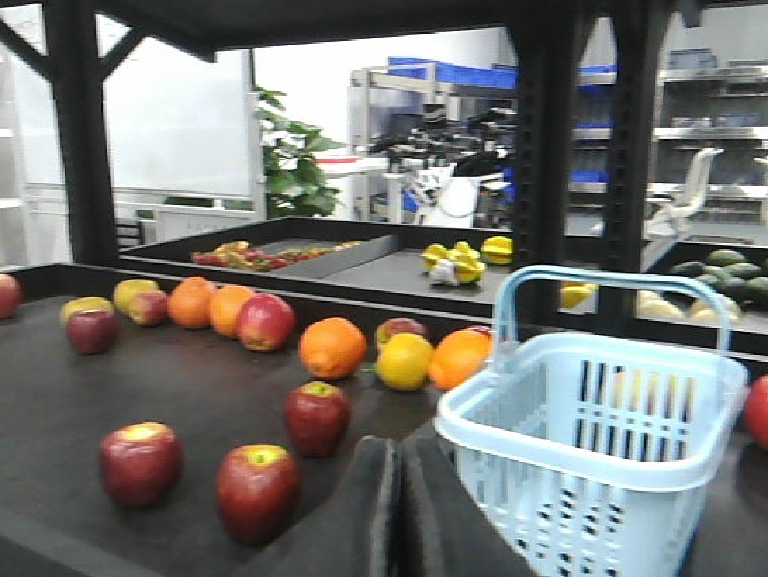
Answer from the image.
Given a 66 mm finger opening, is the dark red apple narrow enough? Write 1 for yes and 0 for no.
0
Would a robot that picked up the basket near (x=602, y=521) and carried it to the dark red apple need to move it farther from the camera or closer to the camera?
farther
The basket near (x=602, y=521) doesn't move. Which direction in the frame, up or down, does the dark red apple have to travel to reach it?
down
